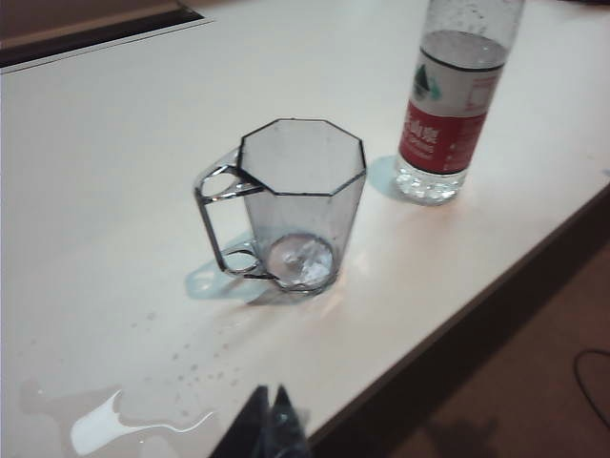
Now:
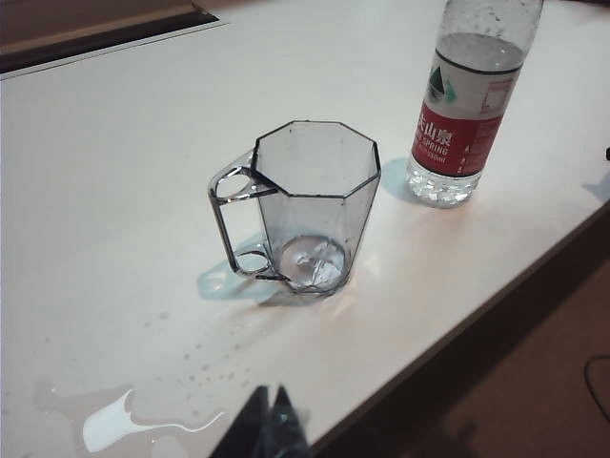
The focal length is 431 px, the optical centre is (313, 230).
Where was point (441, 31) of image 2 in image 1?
[425, 29]
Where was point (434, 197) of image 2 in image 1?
[421, 194]
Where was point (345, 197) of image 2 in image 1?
[331, 195]
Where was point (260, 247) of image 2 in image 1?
[248, 246]
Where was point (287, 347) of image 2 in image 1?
[276, 346]
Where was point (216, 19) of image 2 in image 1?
[201, 17]
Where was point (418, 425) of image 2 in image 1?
[409, 420]
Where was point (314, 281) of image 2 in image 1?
[302, 280]
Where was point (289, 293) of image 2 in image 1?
[278, 292]
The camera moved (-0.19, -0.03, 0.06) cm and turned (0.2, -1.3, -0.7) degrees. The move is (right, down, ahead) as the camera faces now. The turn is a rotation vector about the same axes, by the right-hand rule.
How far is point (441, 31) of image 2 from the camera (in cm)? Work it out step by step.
Match in image 1: (425, 29)
Lens distortion: small
Corrected for the turn = (425, 29) rotated by (-0.2, 1.3, 0.7) degrees = (438, 31)
Shift in x = 438 - 441 = -3 px, too small to triangulate
Estimated depth ≈ 29.0 cm
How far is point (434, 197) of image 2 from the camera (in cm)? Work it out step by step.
Match in image 1: (421, 194)
Lens distortion: small
Corrected for the turn = (421, 194) rotated by (-0.2, 1.3, 0.7) degrees = (432, 197)
Shift in x = 432 - 434 = -2 px, too small to triangulate
Estimated depth ≈ 37.4 cm
